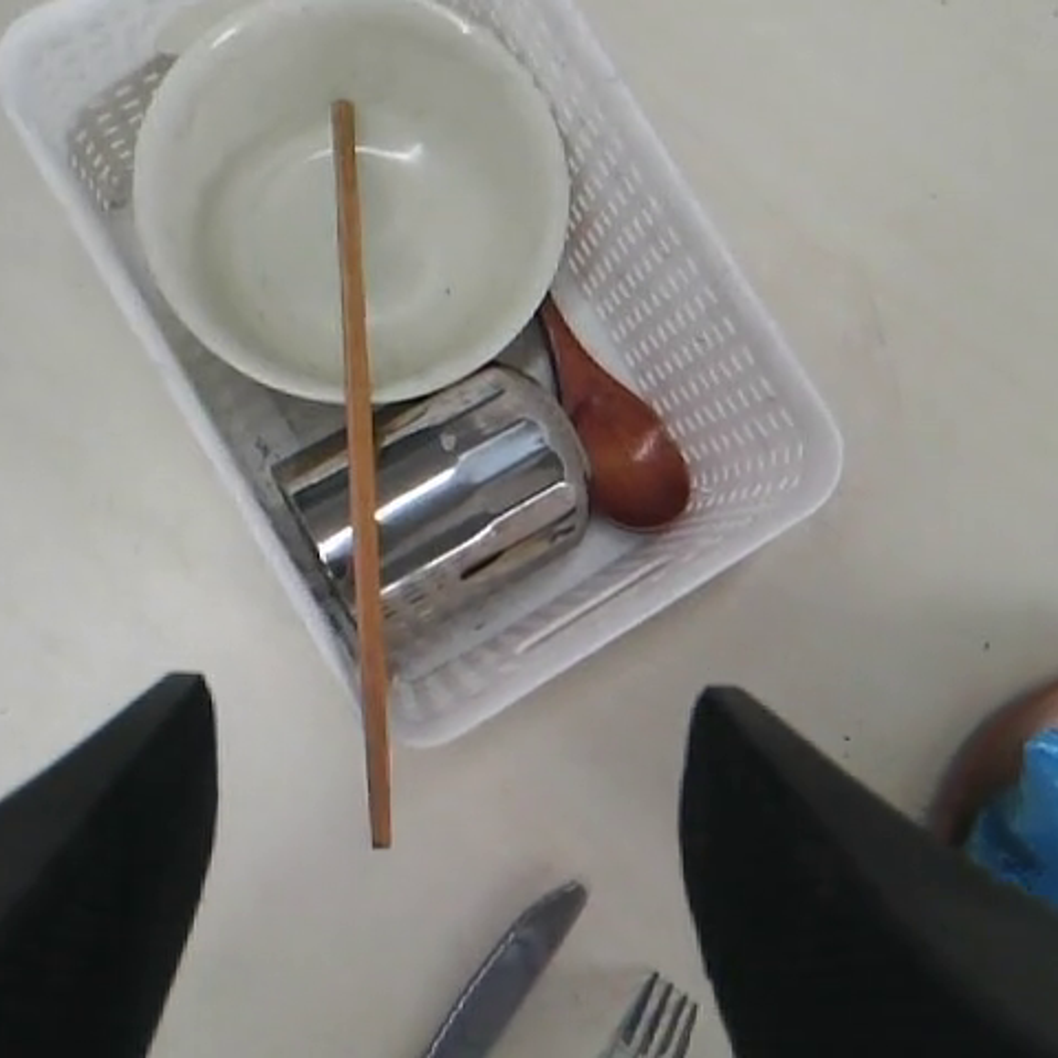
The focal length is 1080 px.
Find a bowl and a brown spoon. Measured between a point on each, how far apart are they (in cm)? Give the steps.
Bowl: at (463, 177), depth ≈ 36.7 cm
Brown spoon: at (640, 486), depth ≈ 35.2 cm
Difference in the image plane ≈ 11.9 cm
Depth difference = 36.7 - 35.2 = 1.5 cm
Total distance = sqrt(difference in the image plane^2 + depth difference^2) = sqrt(11.9^2 + 1.5^2) = 12.0 cm
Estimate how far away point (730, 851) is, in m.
0.104
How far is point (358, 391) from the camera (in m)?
0.311
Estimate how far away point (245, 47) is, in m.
0.319
